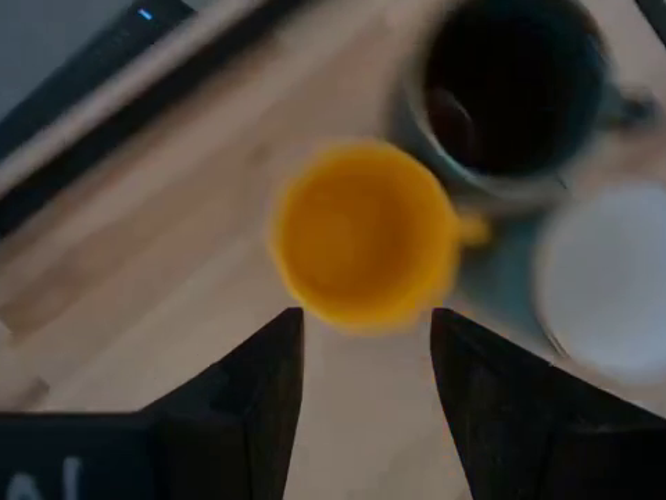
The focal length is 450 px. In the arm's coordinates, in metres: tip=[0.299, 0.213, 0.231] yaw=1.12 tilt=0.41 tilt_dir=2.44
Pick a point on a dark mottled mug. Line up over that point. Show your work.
Dark mottled mug: pixel (508, 95)
Going straight down, the gripper lands at: (332, 304)
Gap right in the image ≈ 0.104 m
Gap up in the image ≈ 0.117 m
Image right, in the arm's axes = (cos(yaw), sin(yaw)) = (cos(1.12), sin(1.12)) = (0.436, 0.900)
Image up, in the arm's axes = (-sin(yaw), cos(yaw)) = (-0.900, 0.436)
Move = gap right × image right + gap up × image up = 0.104 × (0.436, 0.900) + 0.117 × (-0.900, 0.436) = (-0.060, 0.145) m
Target = tip + move = (0.299, 0.213) + (-0.060, 0.145) = (0.239, 0.358) m
Distance to move = √((-0.060)² + 0.145²) = 0.157 m
Lined up before the move (within 0.02 m)? 0.157 ≥ 0.02, so no
